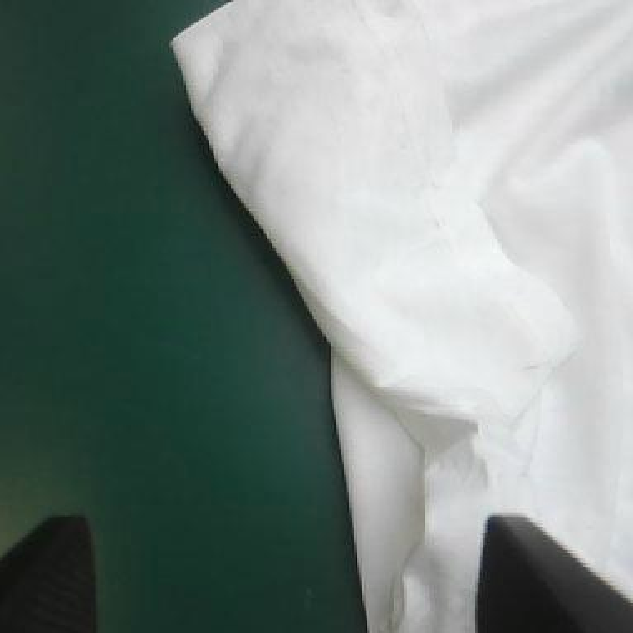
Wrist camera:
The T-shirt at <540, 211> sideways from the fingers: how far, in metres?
0.104 m to the right

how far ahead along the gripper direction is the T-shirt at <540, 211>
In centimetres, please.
About 23.0 cm

